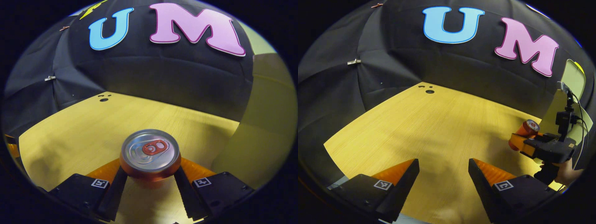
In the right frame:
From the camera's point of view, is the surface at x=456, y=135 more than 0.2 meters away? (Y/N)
Y
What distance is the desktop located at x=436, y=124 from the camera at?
about 40.7 centimeters
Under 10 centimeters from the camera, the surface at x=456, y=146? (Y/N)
N
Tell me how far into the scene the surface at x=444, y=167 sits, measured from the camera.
about 25.7 centimeters
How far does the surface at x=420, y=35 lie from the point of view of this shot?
about 43.3 centimeters
